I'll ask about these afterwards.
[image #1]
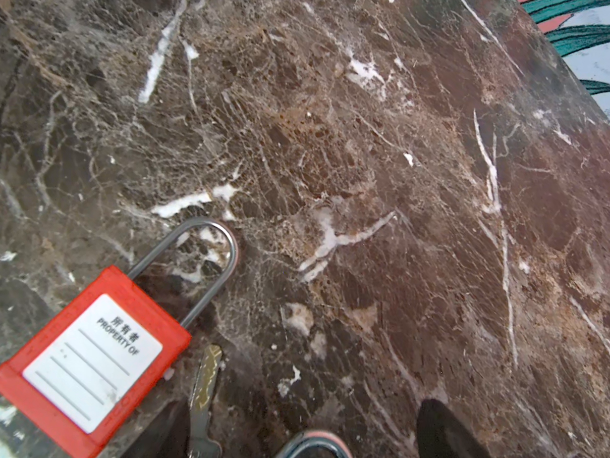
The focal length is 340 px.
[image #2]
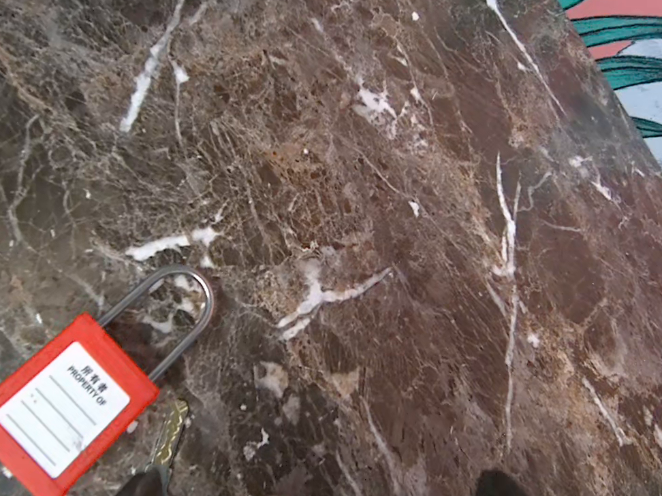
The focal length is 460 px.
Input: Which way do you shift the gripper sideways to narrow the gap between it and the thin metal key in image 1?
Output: Left
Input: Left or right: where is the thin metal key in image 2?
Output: Left
